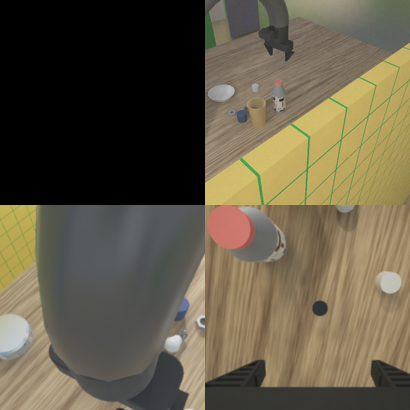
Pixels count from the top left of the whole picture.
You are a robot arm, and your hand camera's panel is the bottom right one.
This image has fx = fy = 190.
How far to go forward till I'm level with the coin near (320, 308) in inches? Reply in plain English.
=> Measured along the approach axis, the fingertips are short of the coin near (320, 308) by 7.2 in.
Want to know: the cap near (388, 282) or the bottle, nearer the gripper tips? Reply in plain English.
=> The fingertips lie closer to one of the cap near (388, 282) and the bottle: the bottle.
